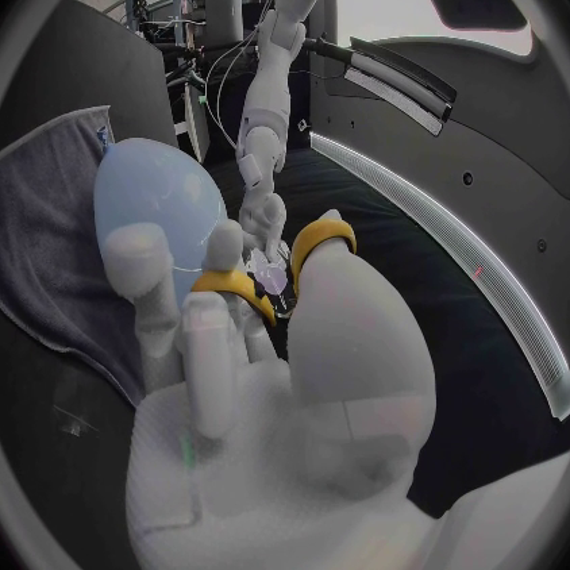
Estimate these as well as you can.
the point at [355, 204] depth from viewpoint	1471 mm
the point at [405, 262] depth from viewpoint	1069 mm
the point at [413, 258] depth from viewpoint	1088 mm
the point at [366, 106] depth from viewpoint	1375 mm
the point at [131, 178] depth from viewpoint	138 mm
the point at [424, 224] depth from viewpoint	1245 mm
